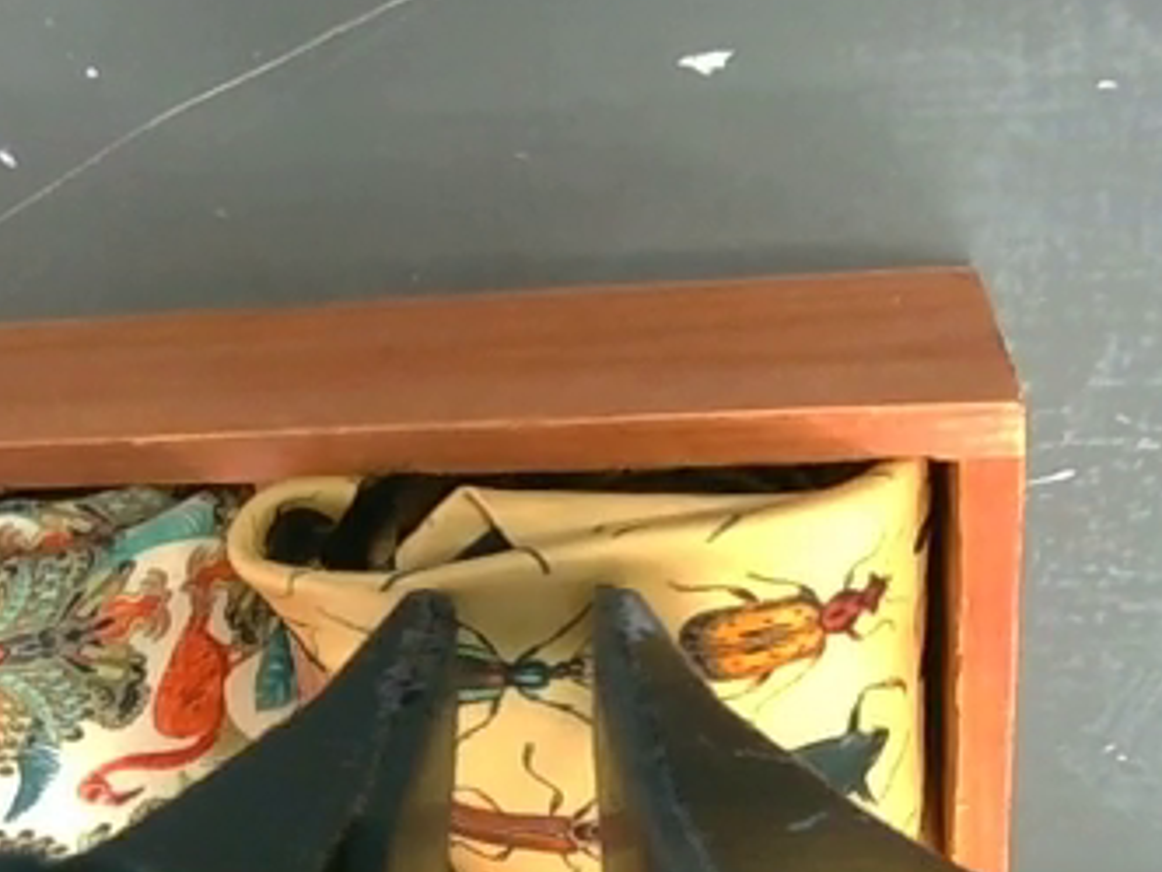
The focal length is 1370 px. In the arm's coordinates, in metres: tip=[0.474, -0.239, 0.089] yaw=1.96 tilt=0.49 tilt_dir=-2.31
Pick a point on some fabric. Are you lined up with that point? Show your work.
Fabric: pixel (792, 590)
Spot straight below the gripper: (524, 618)
Error right in the image ≈ 0.028 m
Error up in the image ≈ 0.003 m
Image right, in the arm's axes = (cos(yaw), sin(yaw)) = (cos(1.96), sin(1.96)) = (-0.379, 0.925)
Image up, in the arm's axes = (-sin(yaw), cos(yaw)) = (-0.925, -0.379)
Move = error right × image right + error up × image up = 0.028 × (-0.379, 0.925) + 0.003 × (-0.925, -0.379) = (-0.013, 0.025) m
Goal = tip + move = (0.474, -0.239) + (-0.013, 0.025) = (0.461, -0.214) m
Distance to move = √((-0.013)² + 0.025²) = 0.028 m
Lined up (within 0.02 m)? 0.028 ≥ 0.02, so no
